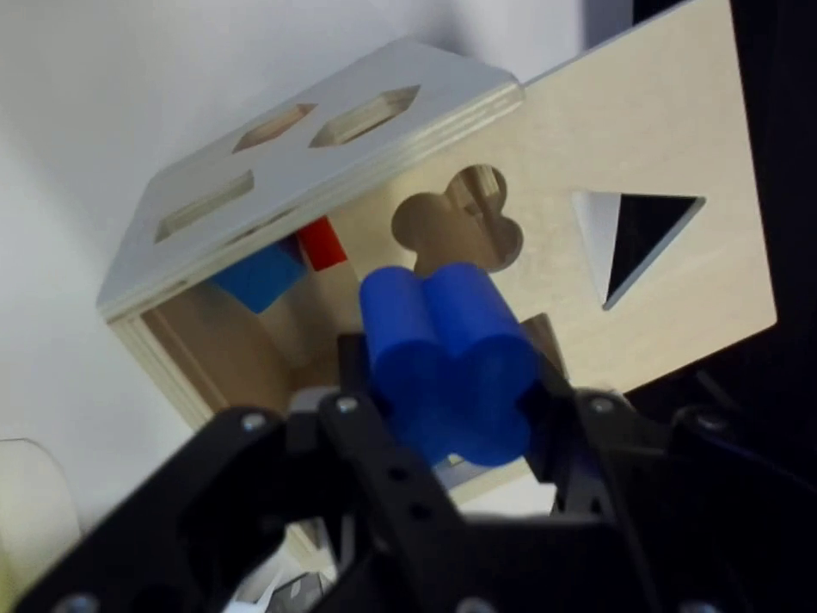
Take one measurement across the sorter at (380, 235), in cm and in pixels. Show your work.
Real size ≈ 21.2 cm
Edge pixels: (106, 278), (753, 178)
Apparent size = √((753 - 106)² + (278 - 178)²) = 655 px
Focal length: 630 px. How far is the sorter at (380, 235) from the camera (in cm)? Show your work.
Distance from the camera = focal length × real size / apparent size = 630 × 21.2 / 655 = 20.4 cm
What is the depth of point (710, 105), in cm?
19.4
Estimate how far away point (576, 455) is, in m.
0.113
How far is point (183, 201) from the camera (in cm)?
24.1
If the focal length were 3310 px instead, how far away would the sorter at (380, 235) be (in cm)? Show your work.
Distance from the camera = focal length × real size / apparent size = 3310 × 21.2 / 655 = 107.1 cm
